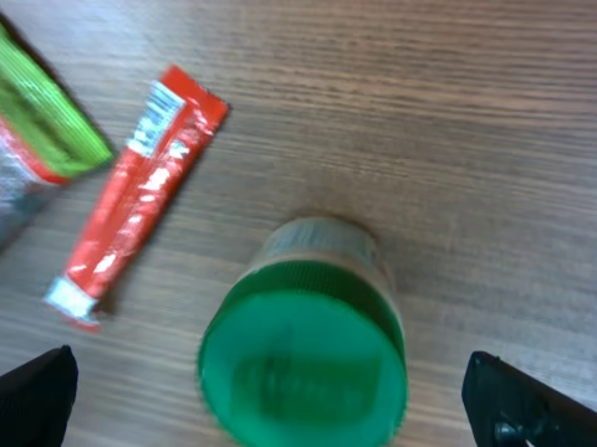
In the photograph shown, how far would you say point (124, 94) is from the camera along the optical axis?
19.1cm

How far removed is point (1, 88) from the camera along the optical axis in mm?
181

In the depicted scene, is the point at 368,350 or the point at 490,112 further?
the point at 490,112

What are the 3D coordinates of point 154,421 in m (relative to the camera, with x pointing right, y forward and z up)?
(-0.091, 0.248, -0.125)

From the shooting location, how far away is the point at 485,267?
18.9cm

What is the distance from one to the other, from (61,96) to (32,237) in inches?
3.41

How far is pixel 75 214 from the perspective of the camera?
214mm

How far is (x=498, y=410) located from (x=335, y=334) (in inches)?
1.73

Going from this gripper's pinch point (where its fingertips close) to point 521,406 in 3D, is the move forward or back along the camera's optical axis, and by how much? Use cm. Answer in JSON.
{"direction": "back", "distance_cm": 1.8}

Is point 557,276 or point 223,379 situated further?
point 557,276

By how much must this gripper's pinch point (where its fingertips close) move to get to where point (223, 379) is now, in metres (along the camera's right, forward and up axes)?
(-0.017, 0.031, -0.015)

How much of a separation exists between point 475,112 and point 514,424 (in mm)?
129

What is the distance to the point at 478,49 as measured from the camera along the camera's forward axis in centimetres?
16.5

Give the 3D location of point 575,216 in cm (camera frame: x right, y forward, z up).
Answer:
(11.6, 17.7, 0.3)

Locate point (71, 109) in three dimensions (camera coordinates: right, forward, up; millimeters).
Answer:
(-113, 192, 57)

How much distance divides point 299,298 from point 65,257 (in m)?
0.17

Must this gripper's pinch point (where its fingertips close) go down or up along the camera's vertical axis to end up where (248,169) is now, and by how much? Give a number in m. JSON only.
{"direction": "up", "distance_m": 0.061}

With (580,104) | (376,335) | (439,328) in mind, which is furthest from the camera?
(439,328)

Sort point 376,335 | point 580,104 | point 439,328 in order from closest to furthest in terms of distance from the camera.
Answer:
1. point 376,335
2. point 580,104
3. point 439,328

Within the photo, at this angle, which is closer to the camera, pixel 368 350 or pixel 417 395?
pixel 368 350

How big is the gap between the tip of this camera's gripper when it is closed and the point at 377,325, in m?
0.04

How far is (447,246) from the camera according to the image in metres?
0.19

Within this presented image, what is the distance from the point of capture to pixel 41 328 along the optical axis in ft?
0.79

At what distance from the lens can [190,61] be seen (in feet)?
0.60

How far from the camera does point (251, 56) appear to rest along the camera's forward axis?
178 millimetres

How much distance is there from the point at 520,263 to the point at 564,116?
2.52 inches

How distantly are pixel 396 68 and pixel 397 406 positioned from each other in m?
0.13
